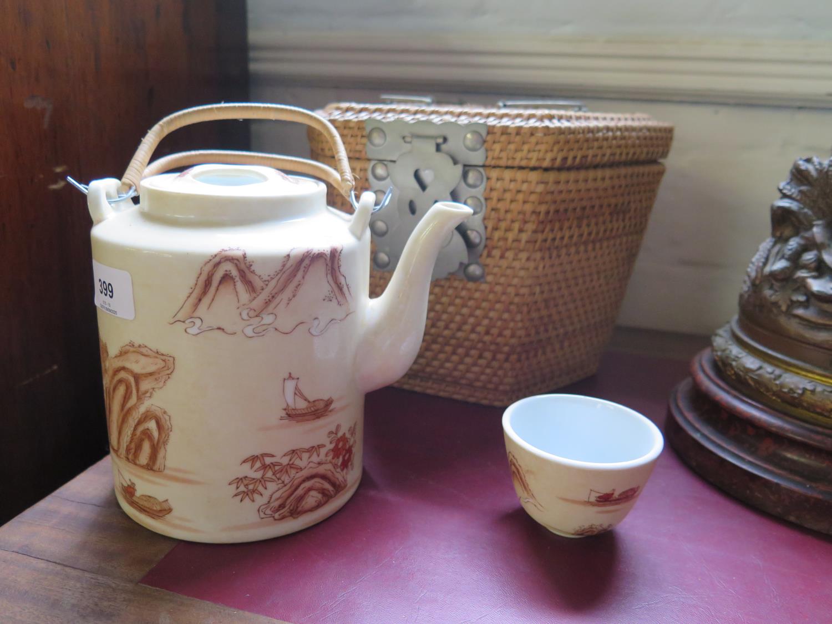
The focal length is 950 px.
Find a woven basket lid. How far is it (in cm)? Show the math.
Location: (522, 132)
Opposite edges: (319, 112), (669, 145)
Size in the image = √((669 - 319)² + (145 - 112)²) = 352 px
True size ≈ 17.5 cm
Depth = focal length × true size / size in the image = 950 × 17.5 / 352 = 47.2 cm
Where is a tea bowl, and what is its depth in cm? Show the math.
Location: (579, 461)
Opposite edges: (504, 436), (645, 481)
Size in the image = √((645 - 504)² + (481 - 436)²) = 148 px
True size ≈ 6.5 cm
Depth = focal length × true size / size in the image = 950 × 6.5 / 148 = 41.7 cm
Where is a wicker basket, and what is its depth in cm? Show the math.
Location: (529, 245)
Opposite edges: (482, 402), (569, 113)
Size in the image = √((569 - 482)² + (402 - 113)²) = 302 px
True size ≈ 16.1 cm
Depth = focal length × true size / size in the image = 950 × 16.1 / 302 = 50.6 cm
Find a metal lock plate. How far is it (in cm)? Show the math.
Location: (427, 184)
Opposite edges: (414, 122), (445, 275)
Size in the image = √((445 - 414)² + (275 - 122)²) = 156 px
True size ≈ 8.1 cm
Depth = focal length × true size / size in the image = 950 × 8.1 / 156 = 49.3 cm
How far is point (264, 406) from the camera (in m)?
0.393
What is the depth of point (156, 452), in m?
0.399
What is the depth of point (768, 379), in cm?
44.4
